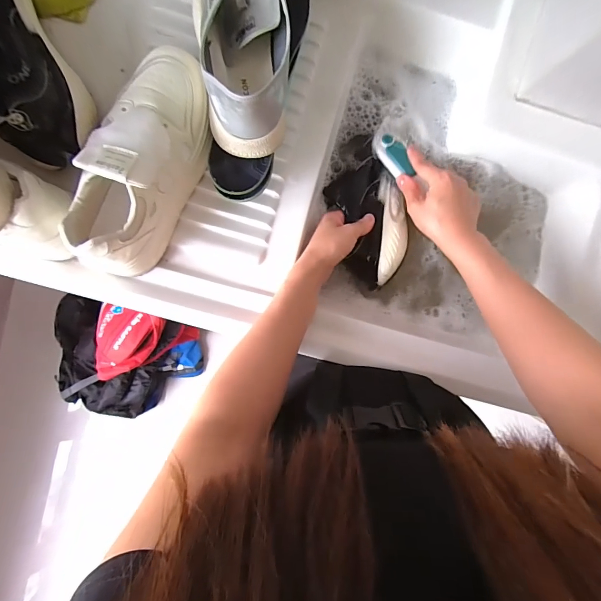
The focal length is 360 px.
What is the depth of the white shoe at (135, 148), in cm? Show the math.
Edges: (191, 54), (87, 267)
Actual span across the view: about 25.9 cm
Span in the image = sqrt((191 - 87)^2 + (267 - 54)^2) = 237 px
Distance from the camera = focal length * actual span / span in the image = 360 * 25.9 / 237 = 39.3 cm
